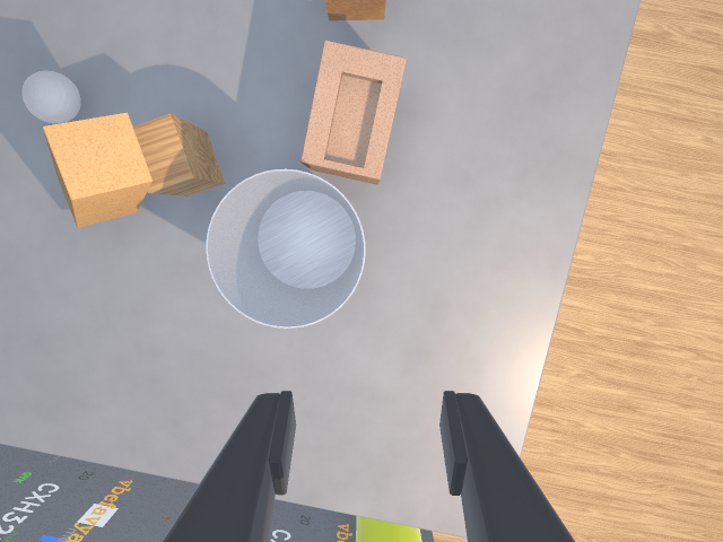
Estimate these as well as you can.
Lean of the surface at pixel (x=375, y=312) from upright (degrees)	90 deg
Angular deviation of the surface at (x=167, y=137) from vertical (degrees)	90 deg
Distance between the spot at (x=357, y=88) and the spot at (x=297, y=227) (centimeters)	12.4 cm
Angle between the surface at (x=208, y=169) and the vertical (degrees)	0 deg
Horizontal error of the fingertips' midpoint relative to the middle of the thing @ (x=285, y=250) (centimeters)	5.3 cm
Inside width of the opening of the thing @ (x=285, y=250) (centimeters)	9.8 cm
